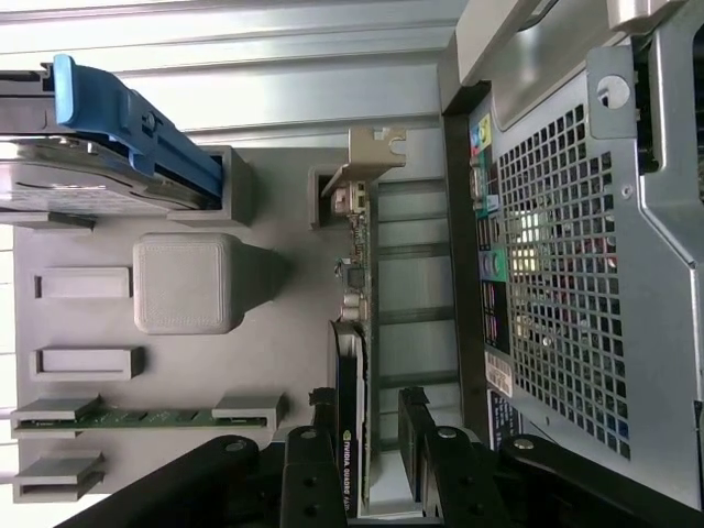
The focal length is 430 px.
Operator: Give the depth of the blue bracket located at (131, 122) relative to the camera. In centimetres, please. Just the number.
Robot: 12.2
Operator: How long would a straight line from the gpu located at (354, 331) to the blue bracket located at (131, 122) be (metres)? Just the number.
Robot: 0.117
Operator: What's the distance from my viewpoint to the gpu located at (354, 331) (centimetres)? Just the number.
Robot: 19.1
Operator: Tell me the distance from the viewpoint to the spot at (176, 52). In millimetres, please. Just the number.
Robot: 265
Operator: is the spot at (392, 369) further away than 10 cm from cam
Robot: yep
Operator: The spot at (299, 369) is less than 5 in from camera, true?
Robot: nope
